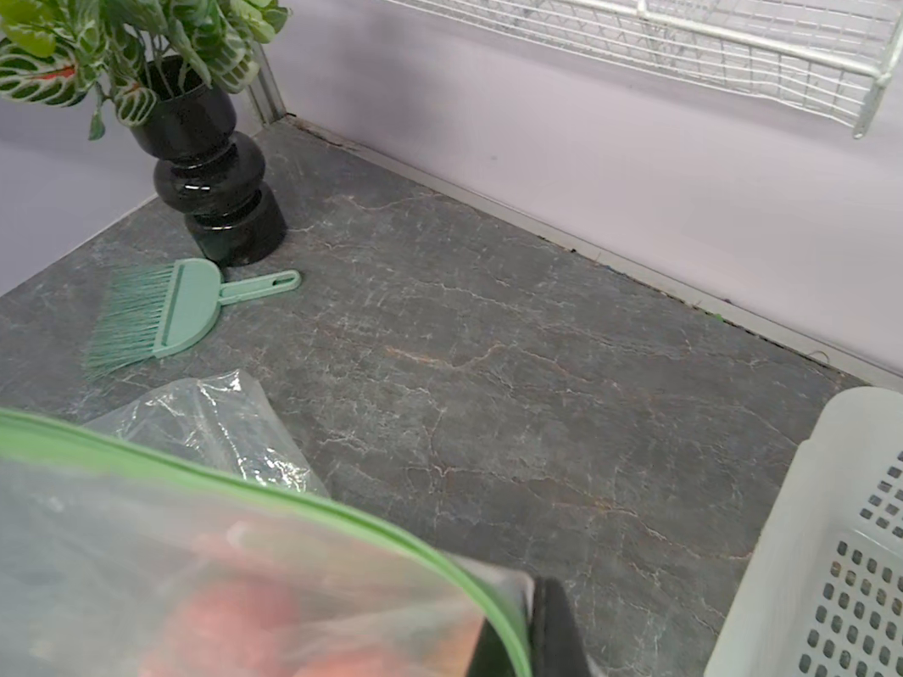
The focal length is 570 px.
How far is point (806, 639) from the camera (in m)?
0.36
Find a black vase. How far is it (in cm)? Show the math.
Location: (209, 162)
Opposite edges: (176, 96), (248, 262)
Apparent size = sqrt((248 - 176)^2 + (262 - 96)^2) = 181 px
Actual size: about 17.3 cm
Distance from the camera = focal length * actual size / apparent size = 570 * 17.3 / 181 = 54.5 cm
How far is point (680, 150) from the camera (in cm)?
49.1
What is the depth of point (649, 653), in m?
0.36
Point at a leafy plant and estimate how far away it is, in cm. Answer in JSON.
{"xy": [136, 17], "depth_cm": 43.5}
